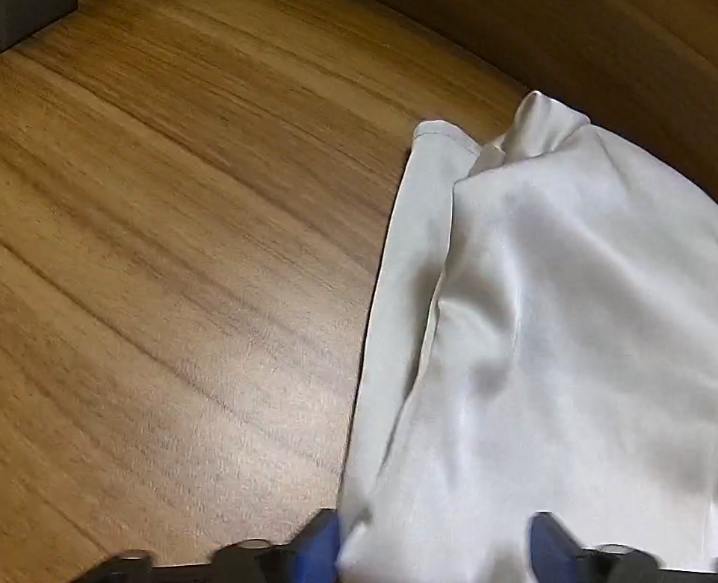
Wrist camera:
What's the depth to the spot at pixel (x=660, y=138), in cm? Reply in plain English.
In camera coordinates, the spot at pixel (x=660, y=138) has a depth of 27.9 centimetres.
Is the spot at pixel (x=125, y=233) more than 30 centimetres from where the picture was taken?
Nope.
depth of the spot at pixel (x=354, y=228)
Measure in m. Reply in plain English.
Seen from the camera, the spot at pixel (x=354, y=228) lies at a depth of 0.235 metres.
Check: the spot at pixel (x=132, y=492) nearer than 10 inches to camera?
Yep.
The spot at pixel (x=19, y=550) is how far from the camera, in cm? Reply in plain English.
The z-distance from the camera to the spot at pixel (x=19, y=550) is 13.7 centimetres.
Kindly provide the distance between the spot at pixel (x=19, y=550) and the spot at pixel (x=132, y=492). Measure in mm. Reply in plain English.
The distance from the spot at pixel (x=19, y=550) to the spot at pixel (x=132, y=492) is 44 millimetres.
